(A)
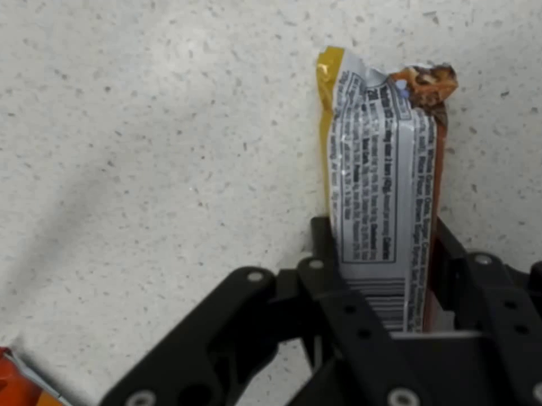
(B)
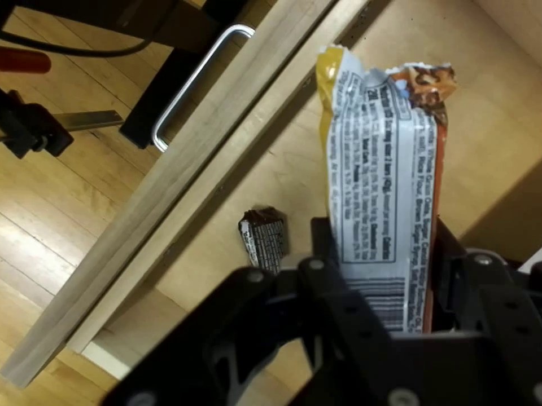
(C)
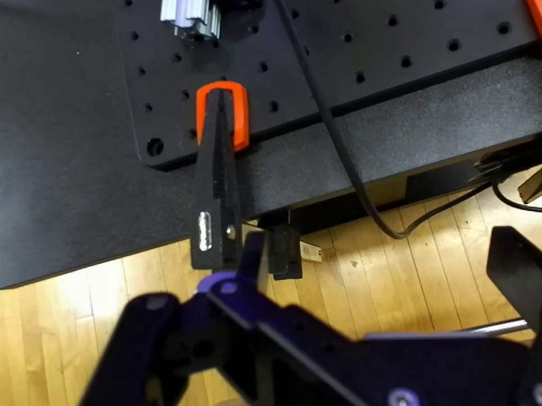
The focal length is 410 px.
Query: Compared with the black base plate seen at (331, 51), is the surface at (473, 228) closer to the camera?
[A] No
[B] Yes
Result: [A] No
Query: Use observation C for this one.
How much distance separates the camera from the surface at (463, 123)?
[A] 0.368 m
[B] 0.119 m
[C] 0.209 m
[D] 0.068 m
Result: [C] 0.209 m
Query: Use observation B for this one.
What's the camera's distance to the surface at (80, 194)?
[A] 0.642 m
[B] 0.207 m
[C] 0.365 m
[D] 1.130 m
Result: [D] 1.130 m
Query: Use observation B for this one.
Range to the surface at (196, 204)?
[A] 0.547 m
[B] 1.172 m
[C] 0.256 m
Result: [C] 0.256 m
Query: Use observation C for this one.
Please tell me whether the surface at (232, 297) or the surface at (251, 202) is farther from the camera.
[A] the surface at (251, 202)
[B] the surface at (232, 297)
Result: [A] the surface at (251, 202)
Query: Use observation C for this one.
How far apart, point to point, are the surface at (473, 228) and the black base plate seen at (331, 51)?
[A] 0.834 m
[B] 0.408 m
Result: [A] 0.834 m
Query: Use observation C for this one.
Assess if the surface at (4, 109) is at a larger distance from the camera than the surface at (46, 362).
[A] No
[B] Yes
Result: [A] No
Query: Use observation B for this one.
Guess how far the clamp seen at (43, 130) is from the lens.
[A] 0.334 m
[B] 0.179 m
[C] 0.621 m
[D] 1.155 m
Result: [A] 0.334 m
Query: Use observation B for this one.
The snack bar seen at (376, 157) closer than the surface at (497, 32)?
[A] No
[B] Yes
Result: [B] Yes
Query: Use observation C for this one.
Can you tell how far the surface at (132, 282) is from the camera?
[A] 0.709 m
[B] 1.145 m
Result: [B] 1.145 m
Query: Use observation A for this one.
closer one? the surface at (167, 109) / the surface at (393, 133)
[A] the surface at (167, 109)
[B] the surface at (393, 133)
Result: [B] the surface at (393, 133)
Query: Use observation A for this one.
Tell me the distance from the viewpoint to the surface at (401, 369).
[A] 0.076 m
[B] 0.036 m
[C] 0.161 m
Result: [A] 0.076 m
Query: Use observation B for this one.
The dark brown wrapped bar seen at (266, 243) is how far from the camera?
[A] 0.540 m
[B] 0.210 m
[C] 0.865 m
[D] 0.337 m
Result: [D] 0.337 m
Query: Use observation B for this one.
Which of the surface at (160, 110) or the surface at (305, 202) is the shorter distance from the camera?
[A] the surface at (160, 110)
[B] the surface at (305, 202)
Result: [B] the surface at (305, 202)
